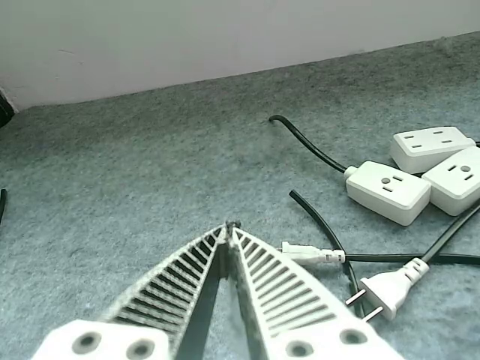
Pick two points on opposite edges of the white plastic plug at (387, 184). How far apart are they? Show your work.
Physical size ≈ 3.3 cm
Endpoints: (374, 211), (395, 169)
Apparent size = √((395 - 374)² + (211 - 169)²) = 47 px
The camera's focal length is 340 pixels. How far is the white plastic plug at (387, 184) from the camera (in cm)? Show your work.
Distance from the camera = focal length · physical size / apparent size = 340 · 3.3 / 47 = 23.9 cm
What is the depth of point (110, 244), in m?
0.28
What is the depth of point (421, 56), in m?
0.37
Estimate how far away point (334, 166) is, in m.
0.27
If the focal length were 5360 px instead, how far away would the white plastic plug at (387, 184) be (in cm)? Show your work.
Distance from the camera = focal length · physical size / apparent size = 5360 · 3.3 / 47 = 376.3 cm
